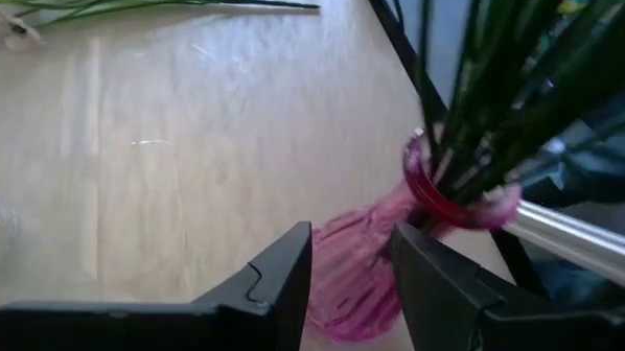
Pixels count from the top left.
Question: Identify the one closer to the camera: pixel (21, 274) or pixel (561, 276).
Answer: Pixel (21, 274).

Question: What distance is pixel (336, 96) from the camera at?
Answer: 0.300 m.

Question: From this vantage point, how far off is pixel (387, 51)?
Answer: 0.353 m.

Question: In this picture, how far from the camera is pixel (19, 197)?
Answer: 0.198 m.

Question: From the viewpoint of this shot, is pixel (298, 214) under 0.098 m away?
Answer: No.

